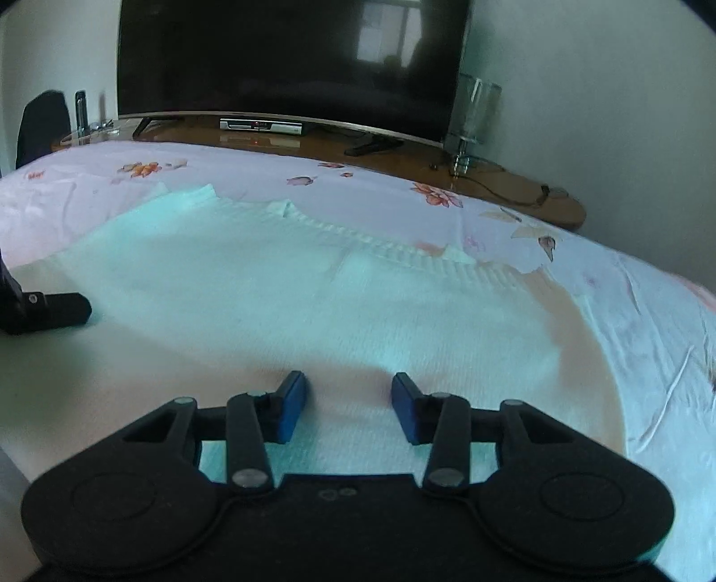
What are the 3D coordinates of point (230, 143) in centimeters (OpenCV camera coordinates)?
(-33.3, -44.7, 81.0)

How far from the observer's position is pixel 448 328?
20.1 cm

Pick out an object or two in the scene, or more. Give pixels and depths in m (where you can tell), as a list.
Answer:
- wooden cabinet (402, 157): 0.808 m
- large dark television (290, 58): 0.710 m
- pink flowered bedsheet (488, 228): 0.346 m
- pale cream knitted sweater (313, 286): 0.214 m
- silver box (262, 126): 0.857 m
- glass lamp (474, 112)

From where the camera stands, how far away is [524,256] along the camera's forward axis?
0.311 meters

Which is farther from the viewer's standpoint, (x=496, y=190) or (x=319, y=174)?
(x=496, y=190)

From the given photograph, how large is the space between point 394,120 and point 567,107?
60.1 cm

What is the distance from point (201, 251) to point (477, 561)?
24.1 centimetres

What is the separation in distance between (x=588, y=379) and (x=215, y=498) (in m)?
0.212

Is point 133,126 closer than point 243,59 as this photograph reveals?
No

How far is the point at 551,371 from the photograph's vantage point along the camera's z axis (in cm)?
18.0

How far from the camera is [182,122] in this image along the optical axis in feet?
3.141

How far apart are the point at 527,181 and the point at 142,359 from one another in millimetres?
1066

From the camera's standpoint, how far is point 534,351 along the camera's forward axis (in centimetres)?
19.4

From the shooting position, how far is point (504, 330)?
207 millimetres

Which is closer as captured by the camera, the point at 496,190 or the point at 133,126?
the point at 496,190

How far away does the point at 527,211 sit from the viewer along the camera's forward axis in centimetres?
67.8

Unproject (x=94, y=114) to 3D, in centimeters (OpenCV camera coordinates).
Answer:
(-138.5, -102.7, 117.3)

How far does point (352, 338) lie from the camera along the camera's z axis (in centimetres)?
18.4
